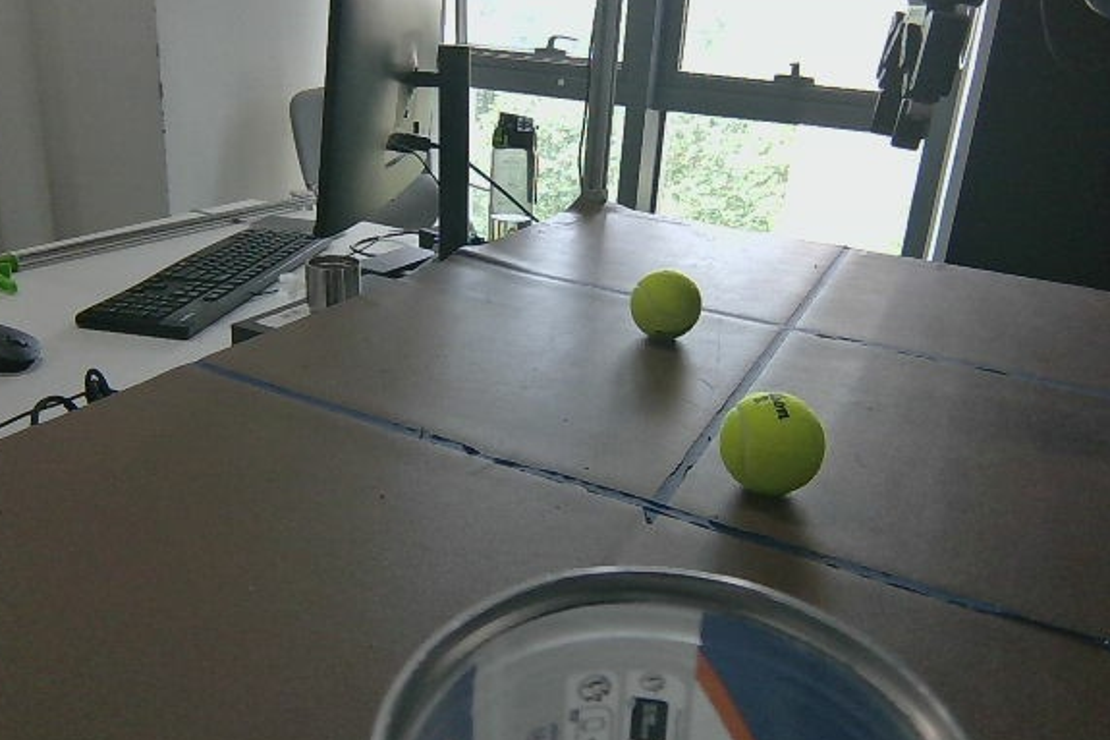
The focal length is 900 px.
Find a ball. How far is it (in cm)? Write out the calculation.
Pixel: (771, 433)
Endpoints: (721, 444), (825, 444)
Size in the image = 825 - 721 = 104 px
Actual size ~ 6.5 cm
Distance from the camera = focal length * actual size / size in the image = 900 * 6.5 / 104 = 56.2 cm
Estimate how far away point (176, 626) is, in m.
0.435
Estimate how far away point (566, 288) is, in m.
0.986
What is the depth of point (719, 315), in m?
0.936
